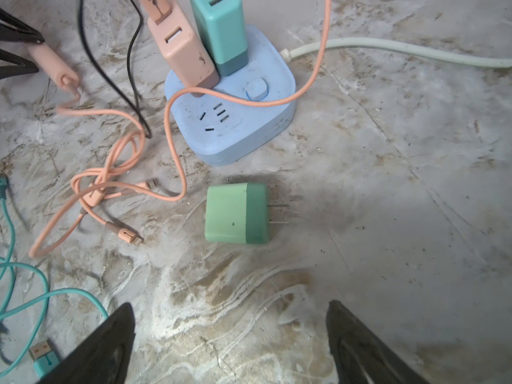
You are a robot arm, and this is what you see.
### From the tips of the fingers, how far is it to the plug near (44, 357)?
202 mm

